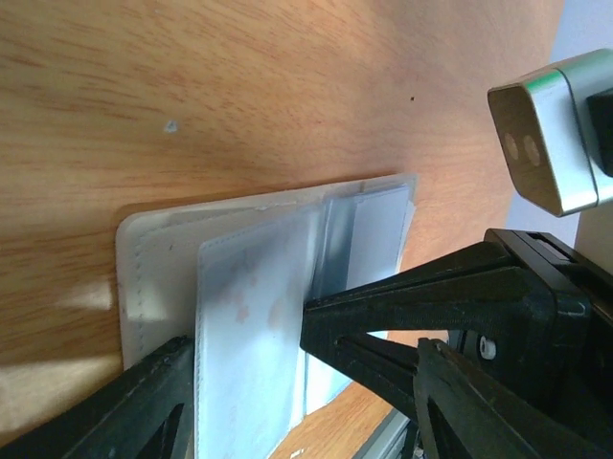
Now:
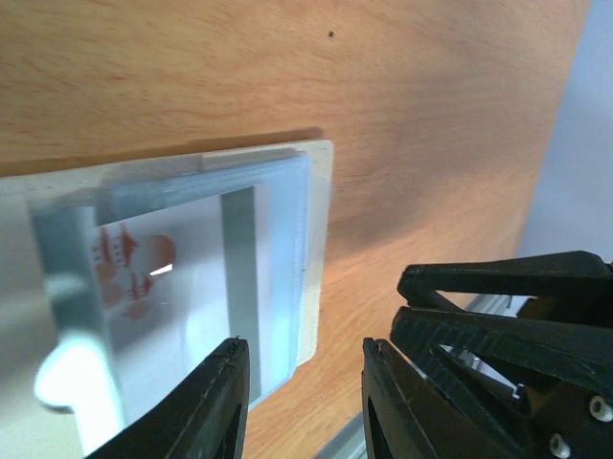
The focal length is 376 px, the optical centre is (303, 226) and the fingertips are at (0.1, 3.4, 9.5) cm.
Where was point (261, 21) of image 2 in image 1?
[383, 87]
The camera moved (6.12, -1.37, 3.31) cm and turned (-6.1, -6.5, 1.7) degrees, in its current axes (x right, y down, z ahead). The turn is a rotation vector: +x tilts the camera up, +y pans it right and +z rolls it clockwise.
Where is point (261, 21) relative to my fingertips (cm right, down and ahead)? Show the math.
In image 1: (383, 87)
Lens distortion: small
Corrected for the turn = (383, 87) rotated by (6.1, 6.5, -1.7) degrees = (429, 31)
Parallax in x = 429 - 261 = 168 px
Pixels from centre = 429 - 303 = 126 px
Depth = (focal length * move right - pixels from centre * move ahead) / parallax = (376 * 6.12 - 126 * 3.31) / 168 = (2301.12 - 417.06) / 168 = 1884.06 / 168 = 11.2 cm
Right of the camera = (x - centre x) * depth / focal length = (261 - 303) * 11.2 / 376 = -1.3 cm
Down from the camera = (y - centre y) * depth / focal length = (21 - 226) * 11.2 / 376 = -6.1 cm
From the fingertips = (right, down, depth) - fingertips = (-1.3, -6.1, 11.2) - (0.1, 3.4, 9.5) = (-1.4, -9.5, 1.7) cm
Between the fingers? no
